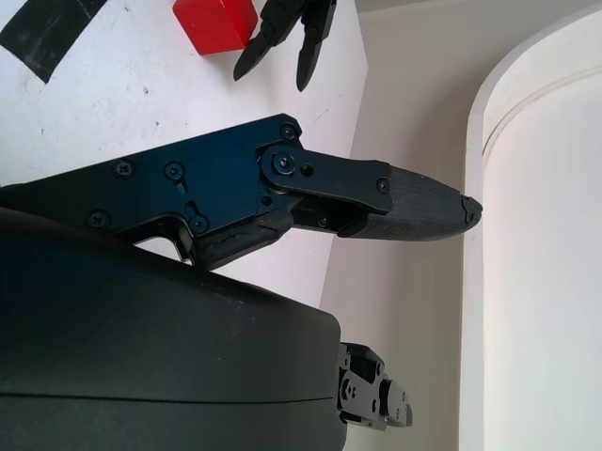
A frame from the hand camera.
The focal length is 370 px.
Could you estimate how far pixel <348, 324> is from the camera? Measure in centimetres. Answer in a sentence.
In camera coordinates, pixel <348, 324> has a depth of 92.1 cm.

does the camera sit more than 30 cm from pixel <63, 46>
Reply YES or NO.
NO.

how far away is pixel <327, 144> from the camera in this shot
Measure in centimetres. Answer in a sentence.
Looking through the camera, pixel <327, 144> is about 73.8 cm away.

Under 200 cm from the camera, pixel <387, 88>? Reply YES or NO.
YES.

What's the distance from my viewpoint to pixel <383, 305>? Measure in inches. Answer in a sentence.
The distance between the lens and pixel <383, 305> is 36.1 in.

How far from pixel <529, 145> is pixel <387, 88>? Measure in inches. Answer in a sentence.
A string stretched from pixel <387, 88> to pixel <529, 145> would measure 18.1 in.

